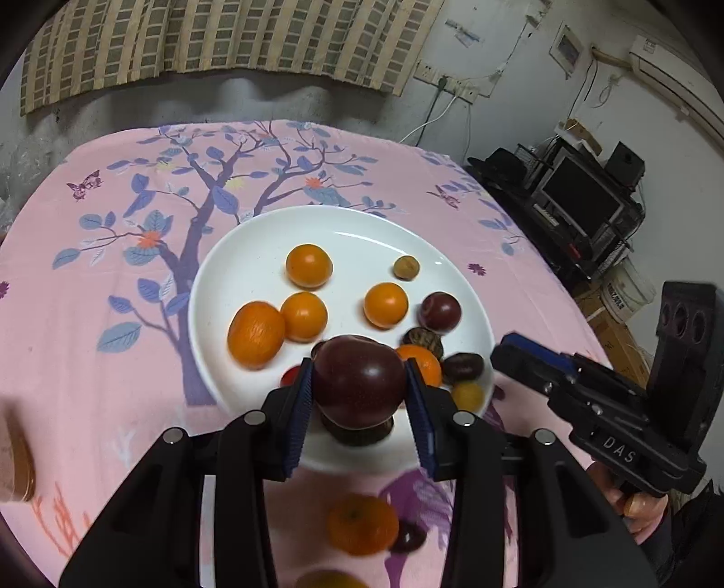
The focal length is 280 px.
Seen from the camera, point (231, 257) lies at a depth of 22 centimetres.
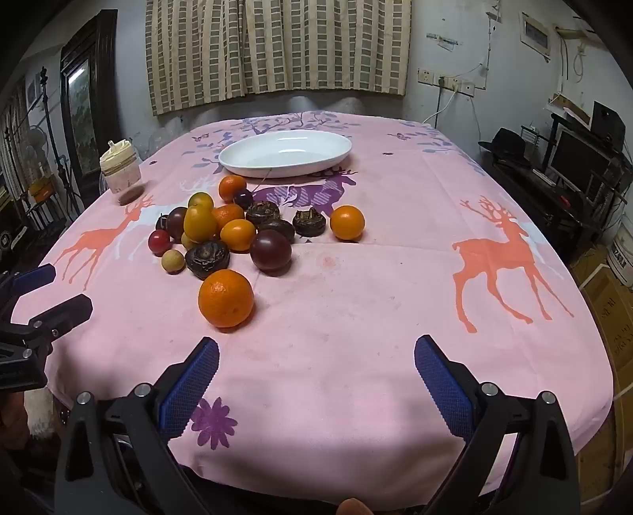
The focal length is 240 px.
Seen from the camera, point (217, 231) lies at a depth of 26 centimetres.
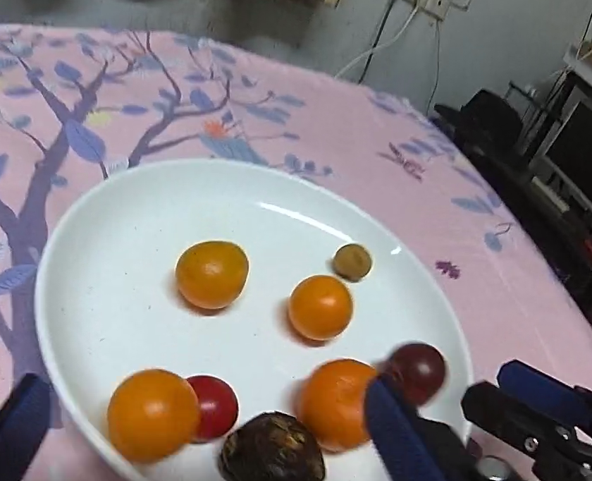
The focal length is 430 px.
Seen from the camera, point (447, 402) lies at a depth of 24 centimetres.
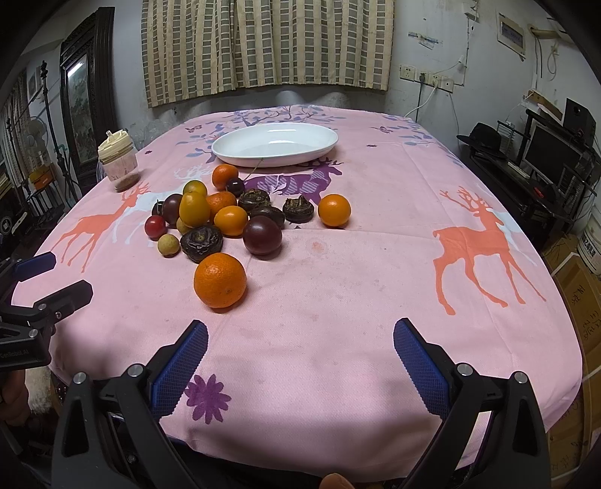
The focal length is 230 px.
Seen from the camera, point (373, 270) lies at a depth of 21 centimetres.
